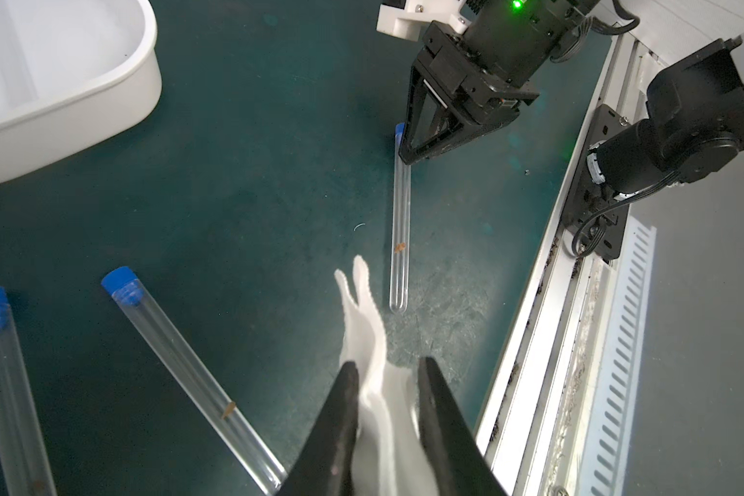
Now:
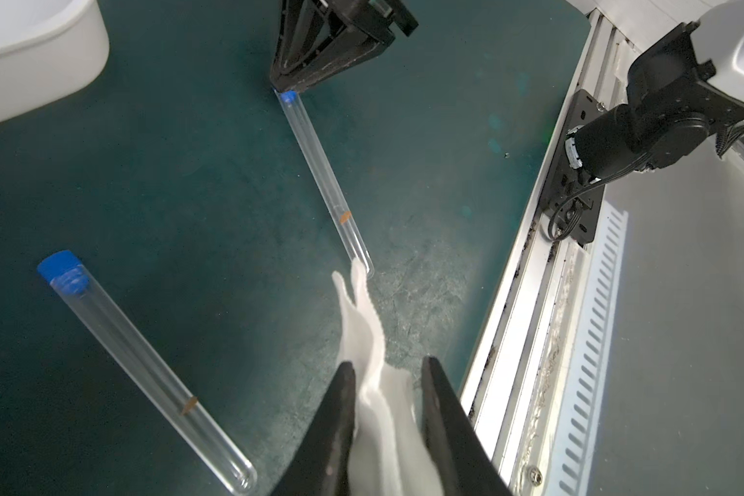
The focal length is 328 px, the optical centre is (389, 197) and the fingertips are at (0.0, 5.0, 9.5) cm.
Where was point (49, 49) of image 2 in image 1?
[114, 92]
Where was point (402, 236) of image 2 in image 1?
[424, 252]
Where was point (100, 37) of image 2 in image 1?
[155, 78]
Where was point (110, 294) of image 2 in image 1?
[161, 305]
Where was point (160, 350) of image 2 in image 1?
[203, 358]
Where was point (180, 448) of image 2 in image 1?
[220, 450]
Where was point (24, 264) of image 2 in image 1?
[90, 278]
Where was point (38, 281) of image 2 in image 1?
[101, 293]
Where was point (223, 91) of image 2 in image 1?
[259, 120]
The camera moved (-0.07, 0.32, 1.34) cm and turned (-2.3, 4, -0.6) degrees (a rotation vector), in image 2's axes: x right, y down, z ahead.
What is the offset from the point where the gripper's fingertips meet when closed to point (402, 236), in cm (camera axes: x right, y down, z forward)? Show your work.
In image 1: (424, 252)
Lens distortion: small
Corrected for the turn = (424, 252) rotated by (2.3, -4, 0.6) degrees = (400, 239)
Parallax in y = 239 - 236 = 3 px, too small to triangulate
Depth ~ 27.2 cm
Right of the camera ~ 1.1 cm
Down from the camera ~ 3.0 cm
Offset = (right, down, depth) - fingertips = (1.1, 3.0, 27.2) - (0.0, 5.0, 9.5) = (1.1, -2.0, 17.7) cm
Is that point where the fingertips would close? no
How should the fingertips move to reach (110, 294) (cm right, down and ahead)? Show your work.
In image 1: (161, 305)
Lens distortion: small
Corrected for the turn = (161, 305) rotated by (2.3, -4, 0.6) degrees = (127, 293)
Parallax in x = 127 - 110 = 17 px
Pixels from centre = 127 - 389 = -262 px
Depth = (focal length * move right - pixels from centre * move ahead) / parallax = (328 * (-0.07) - (-262) * 1.34) / 17 = (-22.96 - (-351.08)) / 17 = 328.12 / 17 = 19.3 cm
Right of the camera ~ -16.4 cm
Down from the camera ~ 5.4 cm
Offset = (right, down, depth) - fingertips = (-16.4, 5.4, 19.3) - (0.0, 5.0, 9.5) = (-16.4, 0.4, 9.8) cm
Is that point where the fingertips would close? no
